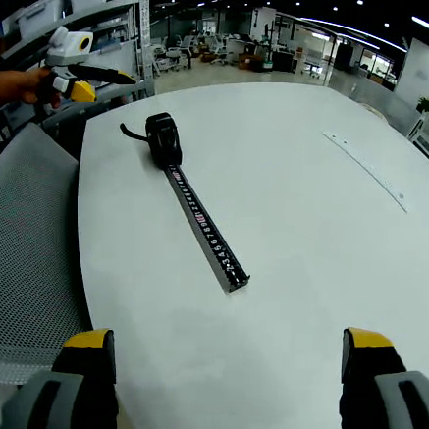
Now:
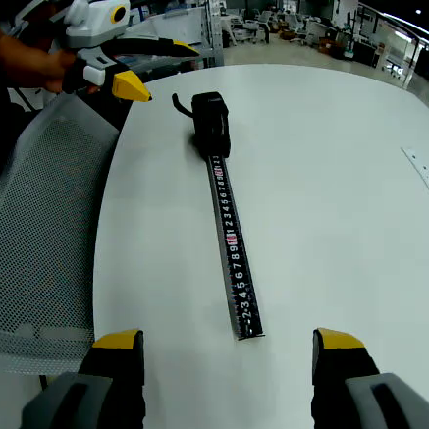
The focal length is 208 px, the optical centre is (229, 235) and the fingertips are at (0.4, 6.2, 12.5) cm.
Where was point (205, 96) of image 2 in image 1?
[158, 117]
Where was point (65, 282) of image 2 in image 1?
[55, 294]
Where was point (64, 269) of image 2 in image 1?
[51, 282]
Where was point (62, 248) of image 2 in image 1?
[46, 264]
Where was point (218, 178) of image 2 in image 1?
[178, 179]
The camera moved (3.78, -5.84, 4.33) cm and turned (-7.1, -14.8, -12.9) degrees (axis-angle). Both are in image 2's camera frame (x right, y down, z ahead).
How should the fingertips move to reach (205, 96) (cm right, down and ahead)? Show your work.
Same point in image 1: (158, 117)
Lens distortion: too large to triangulate
Depth by eye: about 23.0 cm
Right of the camera: about -3.2 cm
Down from the camera: about -18.4 cm
Offset = (right, down, depth) - fingertips = (-3.2, -18.4, 23.0) - (0.4, 6.2, 12.5) = (-3.6, -24.6, 10.5) cm
If I closed now, would that point be between the fingertips? no
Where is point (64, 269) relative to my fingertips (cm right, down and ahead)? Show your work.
Same point in image 1: (51, 282)
Lens distortion: too large to triangulate
Depth by eye: about 21.2 cm
Right of the camera: about -22.3 cm
Down from the camera: about 4.6 cm
Offset = (right, down, depth) - fingertips = (-22.3, 4.6, 21.2) - (0.4, 6.2, 12.5) = (-22.7, -1.6, 8.7) cm
If I closed now, would that point be between the fingertips? no
